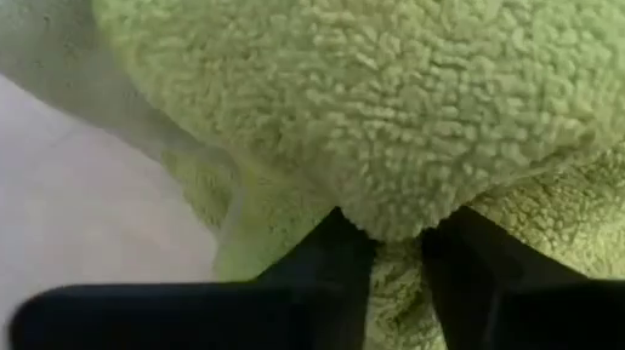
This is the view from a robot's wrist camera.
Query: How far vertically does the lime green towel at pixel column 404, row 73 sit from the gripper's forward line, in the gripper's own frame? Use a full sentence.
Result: Viewed through the wrist-mounted camera, the lime green towel at pixel column 404, row 73 is displaced vertically from the gripper's boresight by 4.0 centimeters up.
